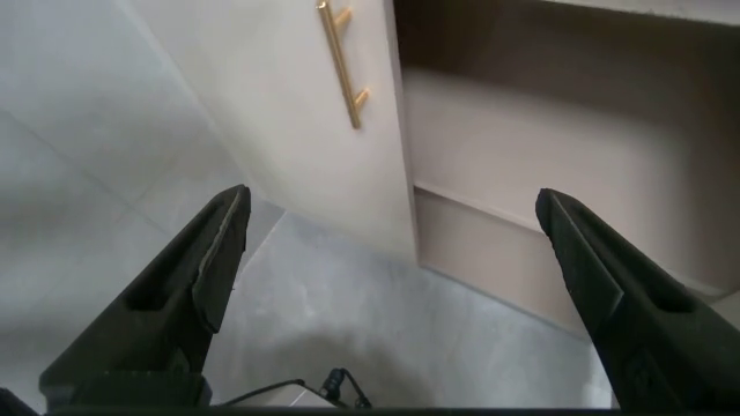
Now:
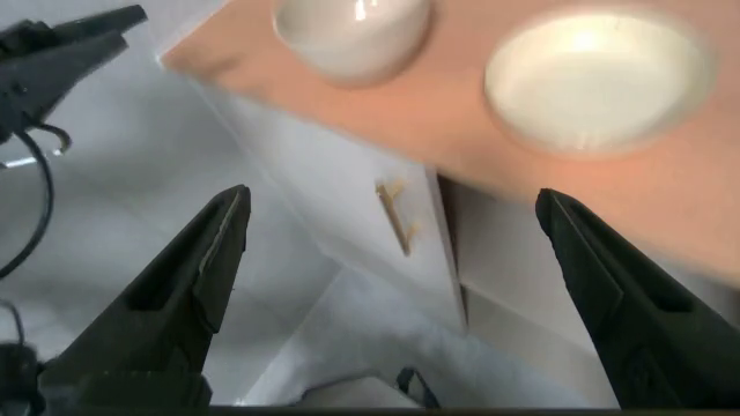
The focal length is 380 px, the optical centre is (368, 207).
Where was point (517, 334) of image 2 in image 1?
[472, 259]
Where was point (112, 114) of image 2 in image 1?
out of view
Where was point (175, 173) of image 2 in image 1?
[74, 84]
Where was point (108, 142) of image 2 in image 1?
out of view
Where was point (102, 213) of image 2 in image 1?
out of view
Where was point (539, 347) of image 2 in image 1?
[494, 268]
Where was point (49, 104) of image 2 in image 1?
out of view
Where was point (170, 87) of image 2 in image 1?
out of view
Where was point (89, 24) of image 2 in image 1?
out of view
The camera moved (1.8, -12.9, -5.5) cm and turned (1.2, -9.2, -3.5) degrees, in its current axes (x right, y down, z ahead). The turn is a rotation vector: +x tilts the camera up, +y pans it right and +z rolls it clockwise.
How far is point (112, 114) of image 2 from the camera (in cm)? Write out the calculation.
In image 1: out of view, so can't triangulate
Depth ≈ 55.6 cm
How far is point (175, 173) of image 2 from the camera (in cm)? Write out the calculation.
In image 1: (74, 84)
Lens distortion: small
Without the rotation = (74, 84) rotated by (-1.2, 9.2, 3.5) degrees = (170, 90)
Parallax in y = 90 - 173 = -83 px
Pixels from centre = 90 - 207 = -117 px
Depth = (focal length · move down - pixels from centre · move ahead) / parallax = (380 · (-12.9) - (-117) · (-5.5)) / (-83) = (-4902 - 643.5) / (-83) = -5545.5 / (-83) = 66.8 cm
